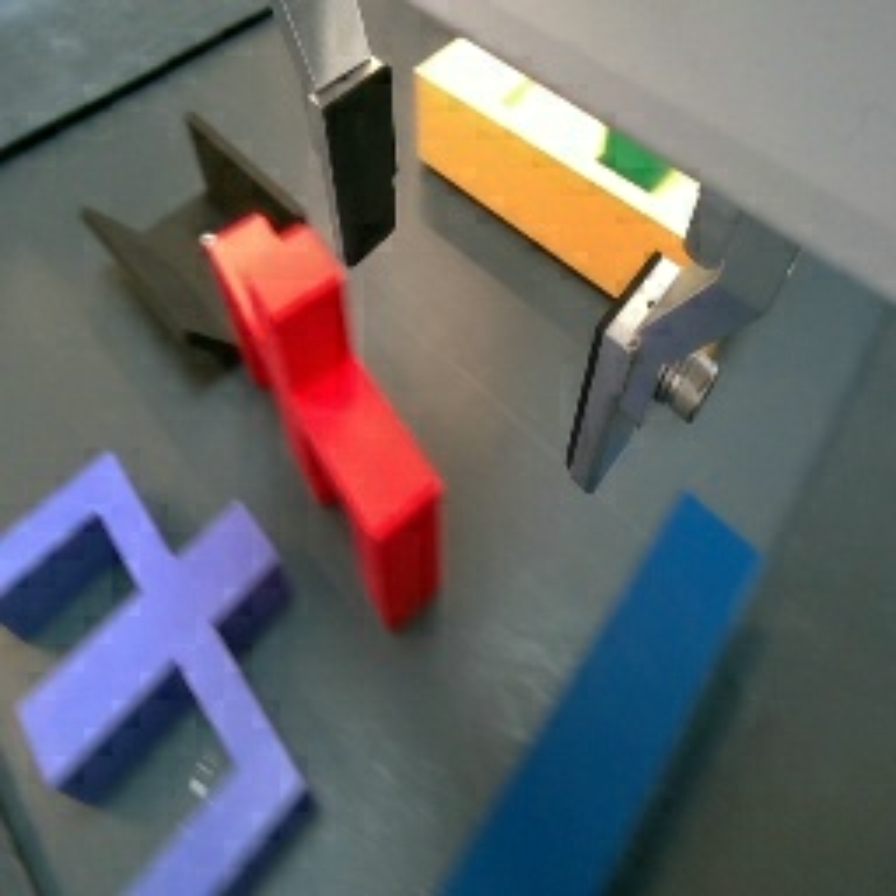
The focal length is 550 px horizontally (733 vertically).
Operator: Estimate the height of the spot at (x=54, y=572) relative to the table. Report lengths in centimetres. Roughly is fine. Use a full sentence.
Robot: The spot at (x=54, y=572) is 2 centimeters above the table.
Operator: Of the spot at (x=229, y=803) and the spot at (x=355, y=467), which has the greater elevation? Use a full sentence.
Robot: The one that's higher is the spot at (x=355, y=467).
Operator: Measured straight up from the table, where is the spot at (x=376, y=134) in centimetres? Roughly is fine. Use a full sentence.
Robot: The spot at (x=376, y=134) is 16 centimeters above the table.
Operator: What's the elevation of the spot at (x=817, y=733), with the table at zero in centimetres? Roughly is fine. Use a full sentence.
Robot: Relative to the table, the height of the spot at (x=817, y=733) is 4 centimeters.
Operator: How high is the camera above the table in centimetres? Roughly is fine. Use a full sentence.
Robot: The lens's height over the table is 24 centimeters.
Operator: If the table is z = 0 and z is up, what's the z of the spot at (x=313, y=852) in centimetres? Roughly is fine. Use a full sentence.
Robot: Measured up from the table, the spot at (x=313, y=852) is at 0 centimeters.
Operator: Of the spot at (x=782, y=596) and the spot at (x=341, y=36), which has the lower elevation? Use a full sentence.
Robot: The one that's lower is the spot at (x=782, y=596).
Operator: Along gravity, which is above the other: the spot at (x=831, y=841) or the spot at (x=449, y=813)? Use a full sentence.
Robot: The one that's higher is the spot at (x=831, y=841).
